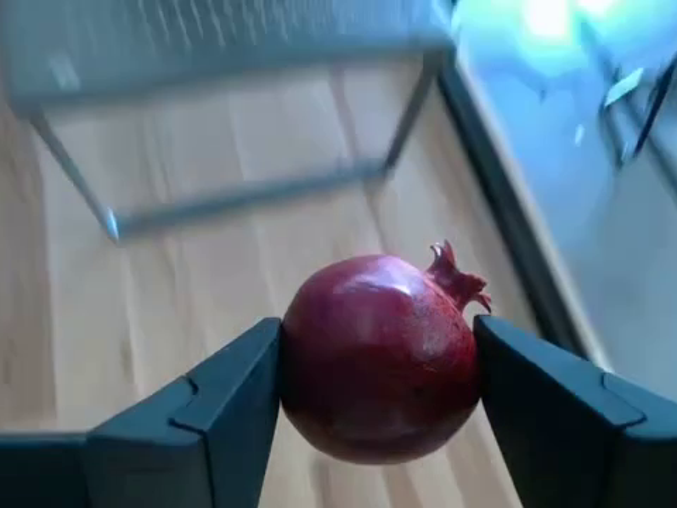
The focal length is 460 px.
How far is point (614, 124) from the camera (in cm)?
162.8
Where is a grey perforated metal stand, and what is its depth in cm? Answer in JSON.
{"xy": [93, 50], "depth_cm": 20.0}
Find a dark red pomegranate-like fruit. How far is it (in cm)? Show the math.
Location: (378, 347)
Edge pixels: (380, 256), (390, 462)
Apparent size = √((390 − 380)² + (462 − 256)²) = 206 px
Real size ≈ 4.3 cm
Distance = focal length × real size ÷ apparent size = 460 × 4.3 ÷ 206 = 9.6 cm
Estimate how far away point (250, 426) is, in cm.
7.6
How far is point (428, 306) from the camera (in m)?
0.093
